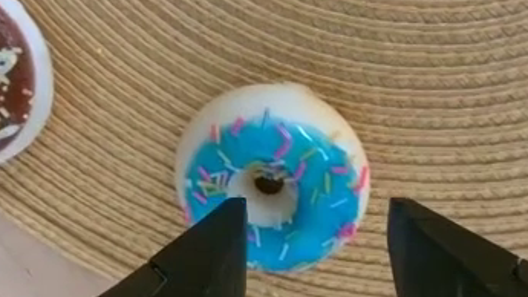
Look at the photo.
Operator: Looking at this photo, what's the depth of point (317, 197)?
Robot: 4.7 inches
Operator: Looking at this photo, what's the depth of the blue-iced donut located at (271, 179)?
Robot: 4.9 inches
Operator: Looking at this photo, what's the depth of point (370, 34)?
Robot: 4.7 inches
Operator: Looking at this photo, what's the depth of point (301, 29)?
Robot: 4.8 inches
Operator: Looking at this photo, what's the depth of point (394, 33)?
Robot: 4.6 inches
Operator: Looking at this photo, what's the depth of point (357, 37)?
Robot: 4.7 inches
